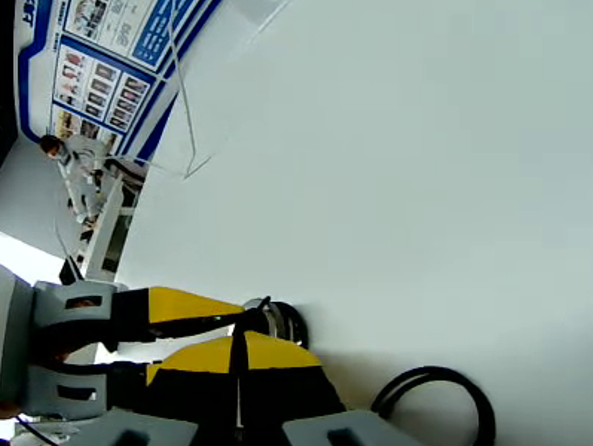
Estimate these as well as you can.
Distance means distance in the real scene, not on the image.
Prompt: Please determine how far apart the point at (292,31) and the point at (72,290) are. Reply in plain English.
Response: I get 31.9 centimeters.

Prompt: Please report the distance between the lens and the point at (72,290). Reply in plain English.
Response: Looks like 14.3 centimeters.

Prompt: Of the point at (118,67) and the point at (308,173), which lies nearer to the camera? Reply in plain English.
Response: The point at (308,173), it seems.

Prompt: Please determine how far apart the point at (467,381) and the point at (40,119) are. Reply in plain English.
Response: Roughly 433.8 centimeters in a straight line.

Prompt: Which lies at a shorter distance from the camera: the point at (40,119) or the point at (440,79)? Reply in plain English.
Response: The point at (440,79) is in front.

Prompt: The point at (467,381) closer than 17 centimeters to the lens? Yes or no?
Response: yes

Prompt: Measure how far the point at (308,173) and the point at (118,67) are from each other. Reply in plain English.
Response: Roughly 297.5 centimeters in a straight line.

